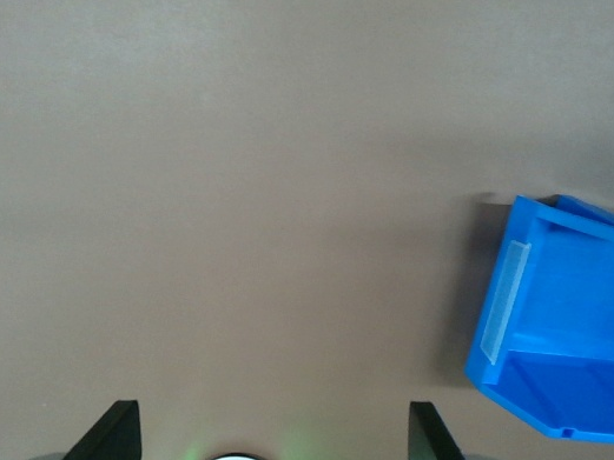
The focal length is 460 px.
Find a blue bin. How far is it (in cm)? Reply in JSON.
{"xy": [574, 351], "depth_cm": 62.1}
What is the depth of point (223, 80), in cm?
50.0
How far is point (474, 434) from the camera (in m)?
0.677
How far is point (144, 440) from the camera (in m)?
0.690
